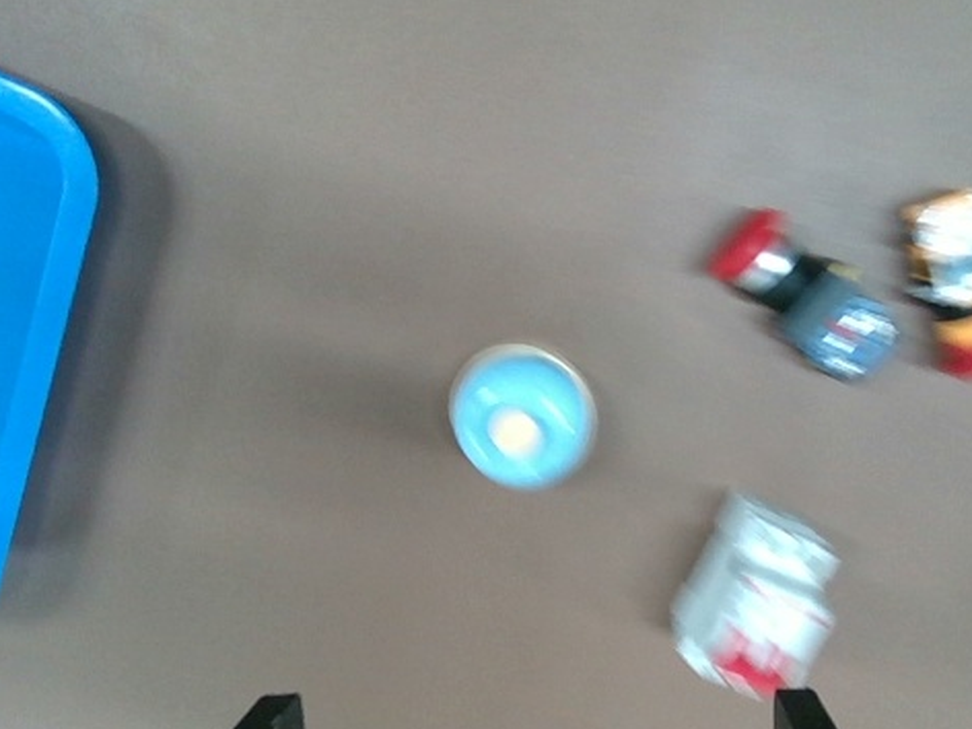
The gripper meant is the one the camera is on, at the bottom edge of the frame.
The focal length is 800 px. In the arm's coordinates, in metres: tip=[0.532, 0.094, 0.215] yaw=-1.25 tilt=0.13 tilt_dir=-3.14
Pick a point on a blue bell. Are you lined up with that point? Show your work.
Blue bell: pixel (522, 419)
Spot straight below the gripper: (579, 451)
Error right in the image ≈ -0.023 m
Error up in the image ≈ 0.017 m
Image right, in the arm's axes = (cos(yaw), sin(yaw)) = (cos(-1.25), sin(-1.25)) = (0.315, -0.949)
Image up, in the arm's axes = (-sin(yaw), cos(yaw)) = (0.949, 0.315)
Move = error right × image right + error up × image up = -0.023 × (0.315, -0.949) + 0.017 × (0.949, 0.315) = (0.009, 0.027) m
Target = tip + move = (0.532, 0.094) + (0.009, 0.027) = (0.541, 0.121) m
Distance to move = √(0.009² + 0.027²) = 0.028 m
Lined up (within 0.02 m)? 0.028 ≥ 0.02, so no
